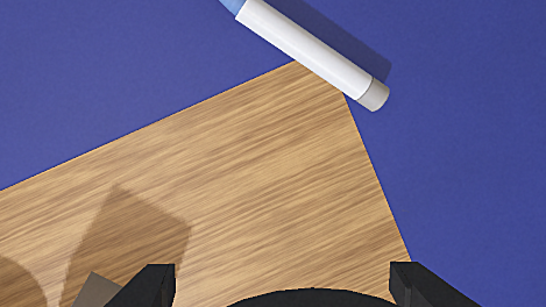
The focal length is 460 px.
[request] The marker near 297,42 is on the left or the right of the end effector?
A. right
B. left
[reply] A
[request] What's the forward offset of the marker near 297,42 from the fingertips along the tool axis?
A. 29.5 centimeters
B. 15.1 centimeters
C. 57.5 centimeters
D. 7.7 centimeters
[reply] B
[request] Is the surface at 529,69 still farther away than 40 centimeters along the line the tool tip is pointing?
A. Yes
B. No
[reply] B
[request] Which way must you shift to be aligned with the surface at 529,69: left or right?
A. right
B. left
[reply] A
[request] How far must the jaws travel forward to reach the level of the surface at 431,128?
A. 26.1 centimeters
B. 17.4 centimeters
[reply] B
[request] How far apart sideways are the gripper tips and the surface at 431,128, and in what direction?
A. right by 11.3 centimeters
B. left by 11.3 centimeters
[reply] A
